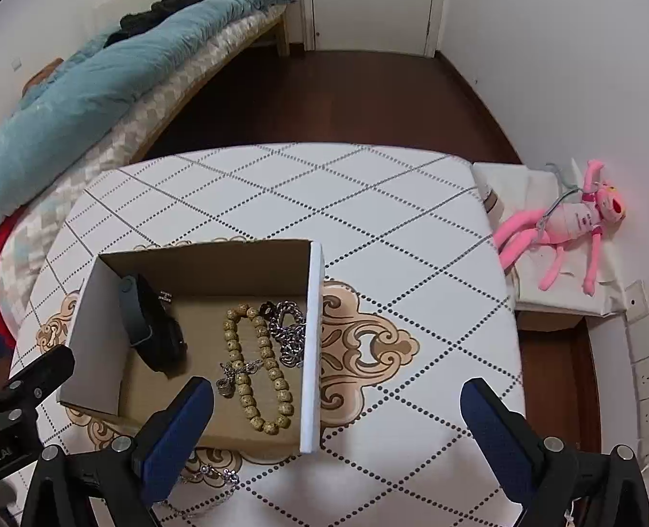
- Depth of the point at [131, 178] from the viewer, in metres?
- Around 0.34 m
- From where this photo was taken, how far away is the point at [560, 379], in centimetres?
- Around 54 cm
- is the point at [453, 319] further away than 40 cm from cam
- No
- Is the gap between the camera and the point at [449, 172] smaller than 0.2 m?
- No
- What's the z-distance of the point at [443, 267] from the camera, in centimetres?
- Around 24 cm
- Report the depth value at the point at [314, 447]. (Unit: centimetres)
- Around 12 cm
